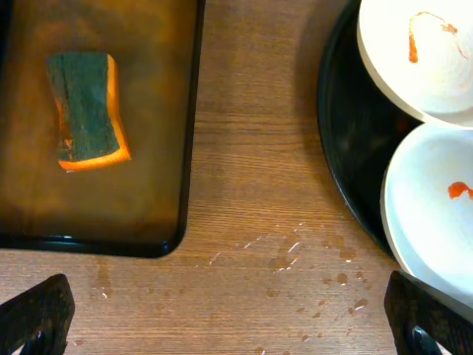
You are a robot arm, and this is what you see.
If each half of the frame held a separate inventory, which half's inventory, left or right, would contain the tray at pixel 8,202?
Left
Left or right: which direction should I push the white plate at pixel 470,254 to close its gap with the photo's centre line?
Left
